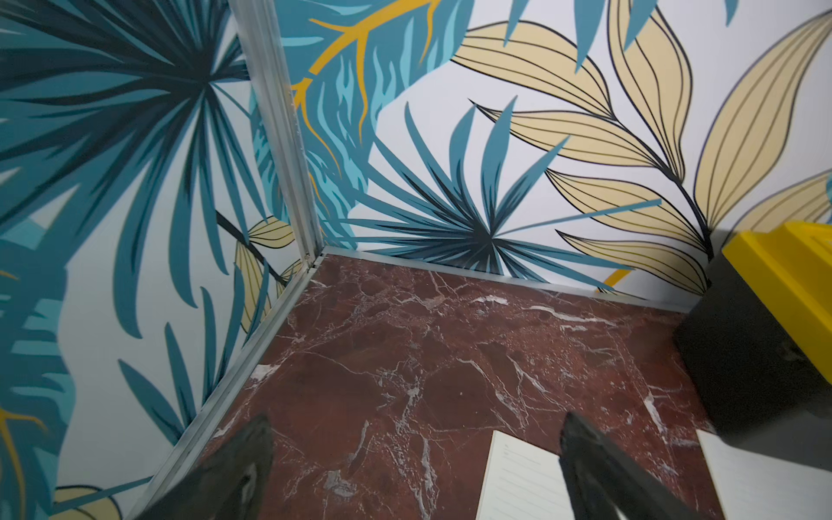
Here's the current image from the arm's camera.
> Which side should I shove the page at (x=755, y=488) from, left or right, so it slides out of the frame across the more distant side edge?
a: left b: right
b
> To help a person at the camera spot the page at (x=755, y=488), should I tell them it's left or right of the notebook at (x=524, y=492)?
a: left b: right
b
